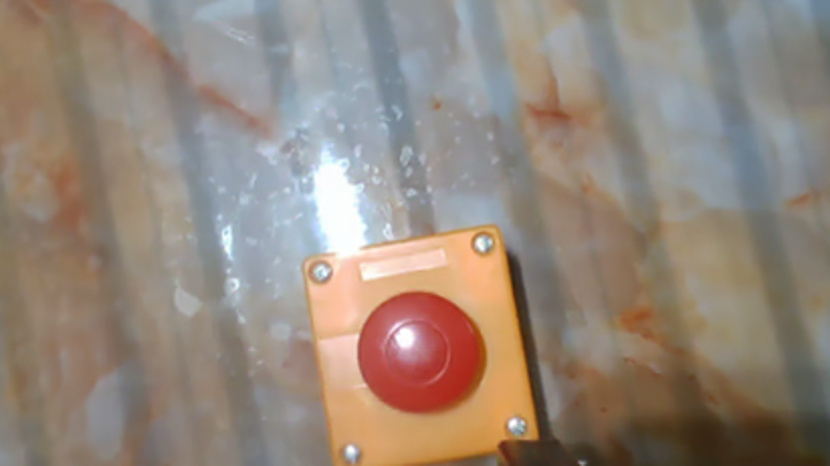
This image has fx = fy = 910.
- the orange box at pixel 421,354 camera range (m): 0.30
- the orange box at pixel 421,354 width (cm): 7
